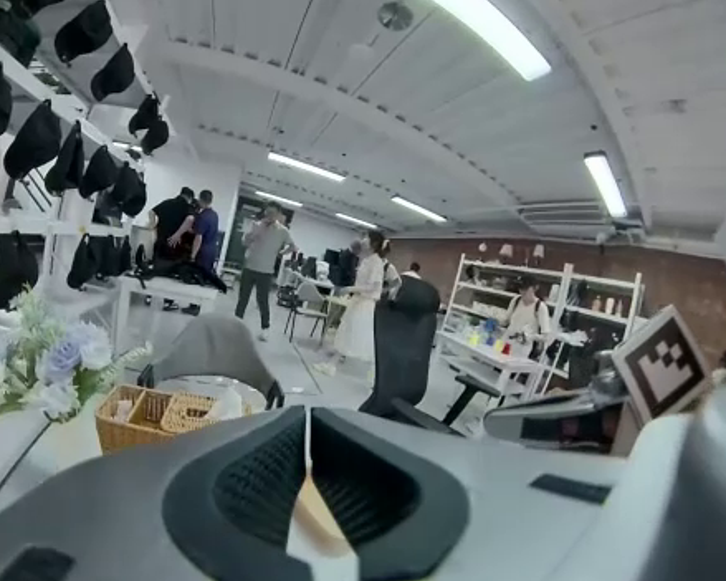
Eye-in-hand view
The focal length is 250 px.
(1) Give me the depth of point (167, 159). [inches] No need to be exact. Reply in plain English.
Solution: The estimated depth of point (167, 159) from the camera is 144 inches.
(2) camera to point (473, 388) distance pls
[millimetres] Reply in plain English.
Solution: Point (473, 388) is at a depth of 1288 millimetres.
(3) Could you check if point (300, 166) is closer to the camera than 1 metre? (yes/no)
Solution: no
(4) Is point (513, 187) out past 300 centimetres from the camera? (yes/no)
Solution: yes
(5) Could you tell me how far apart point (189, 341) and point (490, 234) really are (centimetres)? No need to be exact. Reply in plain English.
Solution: The straight-line distance between point (189, 341) and point (490, 234) is 522 centimetres.
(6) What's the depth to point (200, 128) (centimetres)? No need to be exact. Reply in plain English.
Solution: The distance between the lens and point (200, 128) is 319 centimetres.
